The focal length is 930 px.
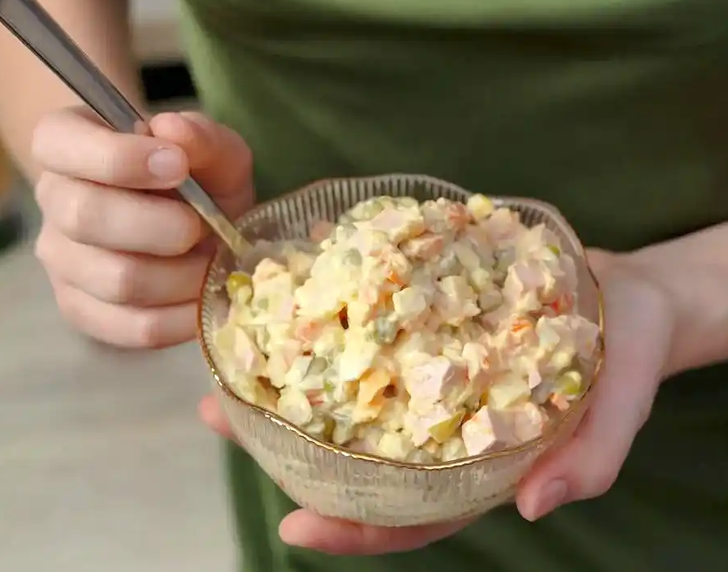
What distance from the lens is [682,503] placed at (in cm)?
70

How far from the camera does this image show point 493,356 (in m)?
0.46

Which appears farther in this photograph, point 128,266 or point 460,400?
point 128,266

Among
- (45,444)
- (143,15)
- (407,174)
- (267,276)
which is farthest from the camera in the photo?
(143,15)

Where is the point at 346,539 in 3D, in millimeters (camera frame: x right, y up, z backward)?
(-9, -134, -497)

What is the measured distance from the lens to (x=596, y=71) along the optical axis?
0.58 meters

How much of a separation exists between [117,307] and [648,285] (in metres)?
0.32

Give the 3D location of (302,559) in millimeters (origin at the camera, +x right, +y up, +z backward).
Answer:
(-46, -201, -688)

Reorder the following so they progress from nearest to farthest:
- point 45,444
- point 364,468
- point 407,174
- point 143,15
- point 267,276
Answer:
point 364,468, point 267,276, point 407,174, point 45,444, point 143,15

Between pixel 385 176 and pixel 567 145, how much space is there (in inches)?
5.1

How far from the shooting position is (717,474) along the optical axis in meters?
0.69

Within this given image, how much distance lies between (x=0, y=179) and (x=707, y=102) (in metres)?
0.64

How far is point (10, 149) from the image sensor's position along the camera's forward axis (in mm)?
689

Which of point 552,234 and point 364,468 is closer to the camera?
point 364,468

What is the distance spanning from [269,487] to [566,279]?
0.31 meters

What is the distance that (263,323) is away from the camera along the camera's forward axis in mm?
480

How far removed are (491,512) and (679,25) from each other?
1.16 ft

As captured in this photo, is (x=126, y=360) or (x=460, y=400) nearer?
(x=460, y=400)

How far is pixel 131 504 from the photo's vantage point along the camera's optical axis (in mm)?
747

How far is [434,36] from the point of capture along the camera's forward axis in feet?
1.90

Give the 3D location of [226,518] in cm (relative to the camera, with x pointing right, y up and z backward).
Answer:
(-11, -19, -75)

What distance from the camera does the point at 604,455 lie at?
0.48 m

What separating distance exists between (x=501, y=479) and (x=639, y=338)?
5.0 inches
